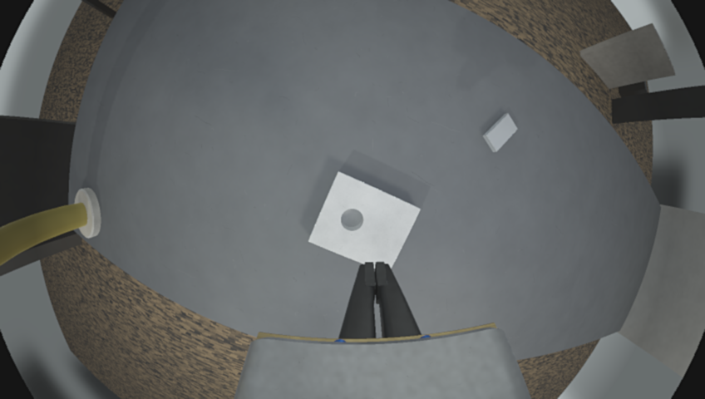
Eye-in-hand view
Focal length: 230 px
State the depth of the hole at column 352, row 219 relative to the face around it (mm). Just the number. 17
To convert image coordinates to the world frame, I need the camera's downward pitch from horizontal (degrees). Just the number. 82
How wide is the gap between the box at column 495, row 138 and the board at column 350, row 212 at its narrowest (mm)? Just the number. 124
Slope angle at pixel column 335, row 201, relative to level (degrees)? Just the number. 0
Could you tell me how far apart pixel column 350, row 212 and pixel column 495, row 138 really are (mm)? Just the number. 199
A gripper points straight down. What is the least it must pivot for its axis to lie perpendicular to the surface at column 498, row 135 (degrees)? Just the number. 0
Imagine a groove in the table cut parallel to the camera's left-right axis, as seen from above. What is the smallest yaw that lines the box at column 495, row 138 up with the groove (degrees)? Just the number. 41
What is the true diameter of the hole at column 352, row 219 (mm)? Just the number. 23
